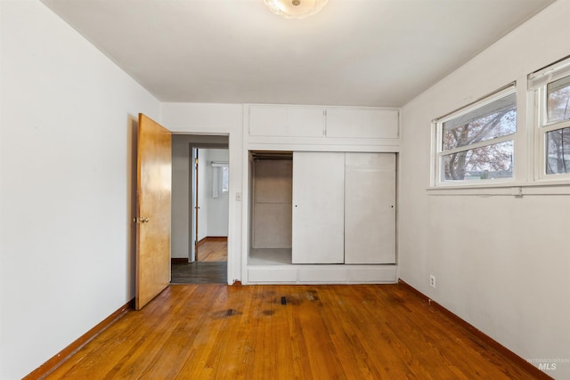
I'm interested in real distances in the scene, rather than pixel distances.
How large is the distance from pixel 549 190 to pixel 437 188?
109cm

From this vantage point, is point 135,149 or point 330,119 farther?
point 330,119

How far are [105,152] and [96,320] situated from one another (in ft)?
4.78

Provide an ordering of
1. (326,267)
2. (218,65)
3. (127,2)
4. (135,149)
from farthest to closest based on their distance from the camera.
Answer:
(326,267) > (135,149) > (218,65) > (127,2)

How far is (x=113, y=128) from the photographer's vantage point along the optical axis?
7.84 ft

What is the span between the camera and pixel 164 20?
1752 mm

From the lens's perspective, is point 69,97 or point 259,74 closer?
point 69,97

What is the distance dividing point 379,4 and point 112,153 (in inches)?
98.0

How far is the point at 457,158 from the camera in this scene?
2.56m

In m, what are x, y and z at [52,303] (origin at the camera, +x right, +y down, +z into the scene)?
(-1.58, 0.77, 1.72)

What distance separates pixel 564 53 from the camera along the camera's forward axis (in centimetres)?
154

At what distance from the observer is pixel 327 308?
8.89 feet

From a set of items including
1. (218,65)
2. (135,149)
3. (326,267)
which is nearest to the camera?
(218,65)

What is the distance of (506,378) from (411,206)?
188cm

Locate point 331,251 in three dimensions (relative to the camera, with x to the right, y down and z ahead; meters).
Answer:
(0.64, 0.84, 3.46)

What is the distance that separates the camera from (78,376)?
1666mm

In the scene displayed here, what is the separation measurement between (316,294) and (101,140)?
2777 millimetres

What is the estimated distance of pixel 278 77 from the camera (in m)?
2.62

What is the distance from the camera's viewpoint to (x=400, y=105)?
133 inches

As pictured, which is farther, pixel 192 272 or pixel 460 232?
pixel 192 272

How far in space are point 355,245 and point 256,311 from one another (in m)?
1.60

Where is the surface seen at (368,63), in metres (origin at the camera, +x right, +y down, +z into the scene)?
(0.76, -1.15, 2.31)

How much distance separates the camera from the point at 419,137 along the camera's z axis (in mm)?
3076
